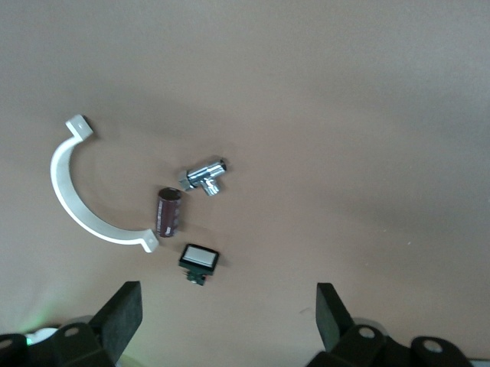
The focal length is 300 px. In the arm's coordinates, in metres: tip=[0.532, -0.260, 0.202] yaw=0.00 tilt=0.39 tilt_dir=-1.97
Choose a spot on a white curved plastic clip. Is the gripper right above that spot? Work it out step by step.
White curved plastic clip: pixel (69, 198)
Spot straight below the gripper: (265, 164)
Error right in the picture ~ -0.269 m
Error up in the picture ~ -0.056 m
Picture right, in the arm's axes = (cos(yaw), sin(yaw)) = (cos(0.00), sin(0.00)) = (1.000, 0.000)
Picture up, in the arm's axes = (-sin(yaw), cos(yaw)) = (0.000, 1.000)
Move = error right * picture right + error up * picture up = -0.269 * (1.000, 0.000) + (-0.056) * (0.000, 1.000) = (-0.269, -0.056) m
New position = tip + move = (0.532, -0.260) + (-0.269, -0.056) = (0.263, -0.316) m
Length of the move = sqrt((-0.269)**2 + (-0.056)**2) = 0.275 m
Lined up (within 0.02 m)? 0.275 >= 0.02, so no
